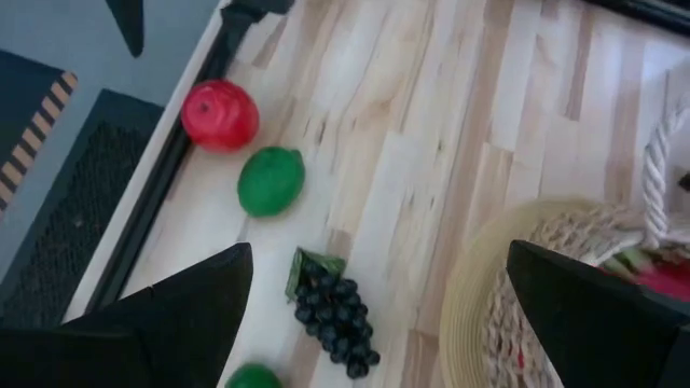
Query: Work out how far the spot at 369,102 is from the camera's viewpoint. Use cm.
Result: 46.9 cm
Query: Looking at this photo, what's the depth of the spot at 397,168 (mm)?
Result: 452 mm
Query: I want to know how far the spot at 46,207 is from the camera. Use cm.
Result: 64.4 cm
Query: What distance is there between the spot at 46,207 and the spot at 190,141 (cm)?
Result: 43.8 cm
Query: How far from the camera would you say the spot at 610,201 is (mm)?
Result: 478 mm
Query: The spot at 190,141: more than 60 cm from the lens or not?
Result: no
